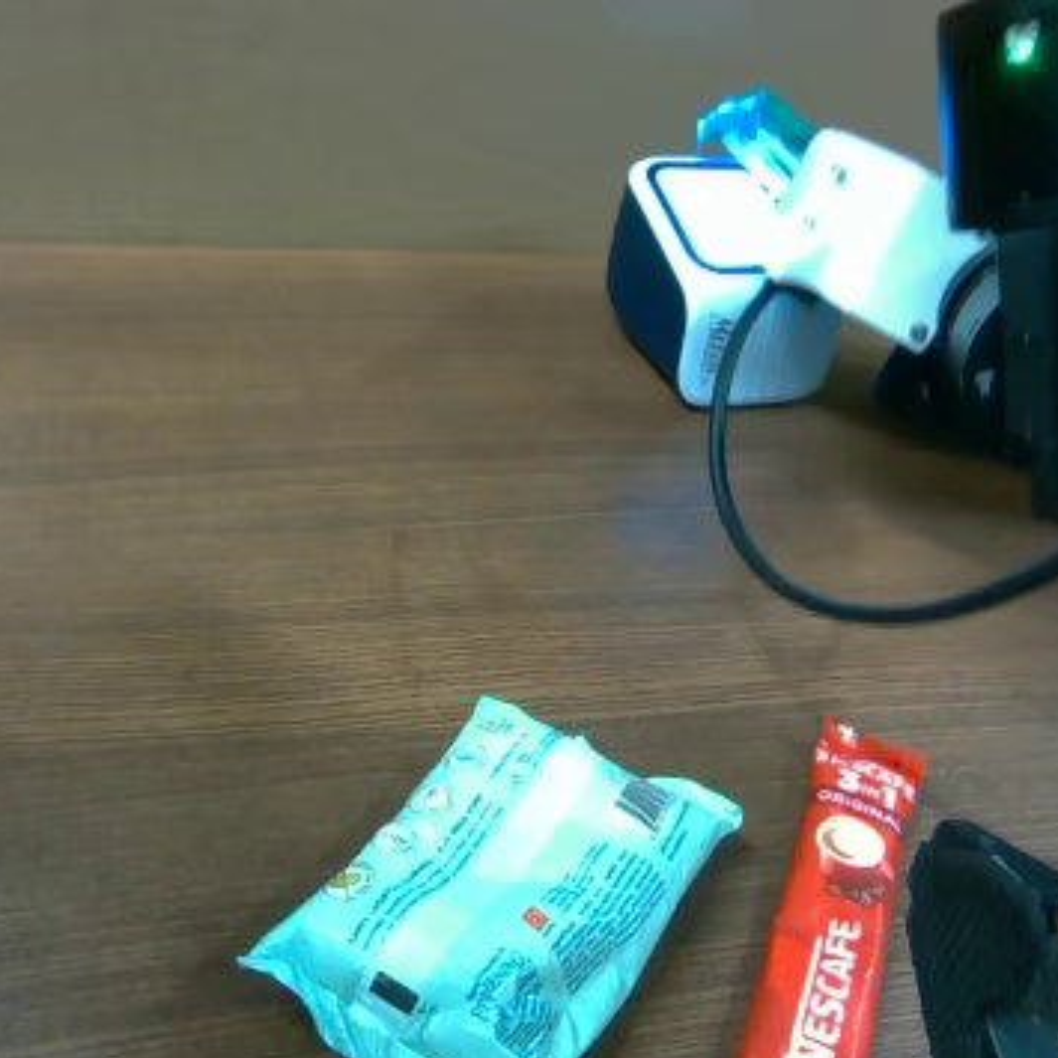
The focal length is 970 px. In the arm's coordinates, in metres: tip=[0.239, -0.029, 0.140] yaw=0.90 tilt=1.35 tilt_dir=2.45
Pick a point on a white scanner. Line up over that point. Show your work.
White scanner: at (737, 263)
Spot straight below the gripper: below the picture
Error right in the picture ≈ 0.165 m
Error up in the picture ≈ 0.398 m
Picture right, in the arm's axes = (cos(yaw), sin(yaw)) = (cos(0.90), sin(0.90)) = (0.622, 0.783)
Picture up, in the arm's axes = (-sin(yaw), cos(yaw)) = (-0.783, 0.622)
Move = error right * picture right + error up * picture up = 0.165 * (0.622, 0.783) + 0.398 * (-0.783, 0.622) = (-0.209, 0.377) m
New position = tip + move = (0.239, -0.029) + (-0.209, 0.377) = (0.030, 0.348) m
Length of the move = sqrt((-0.209)^2 + 0.377^2) = 0.431 m
Already lined up (within 0.02 m)? 0.431 >= 0.02, so no
